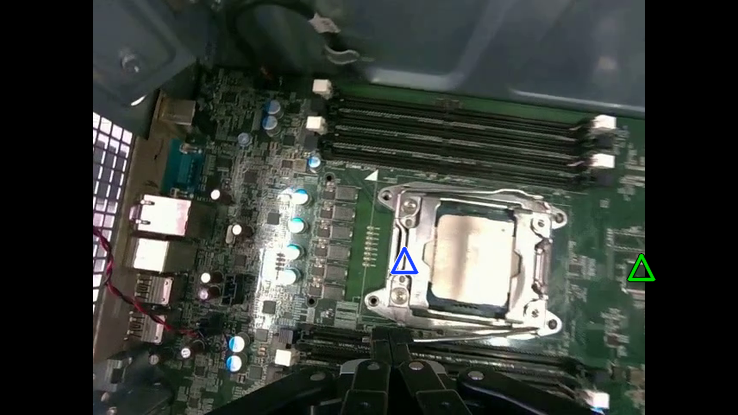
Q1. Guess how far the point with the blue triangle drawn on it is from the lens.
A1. Approx. 0.179 metres.

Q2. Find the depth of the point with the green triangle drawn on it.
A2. Approx. 0.184 metres.

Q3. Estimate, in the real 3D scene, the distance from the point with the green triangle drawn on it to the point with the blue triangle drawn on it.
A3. Approx. 0.130 metres.

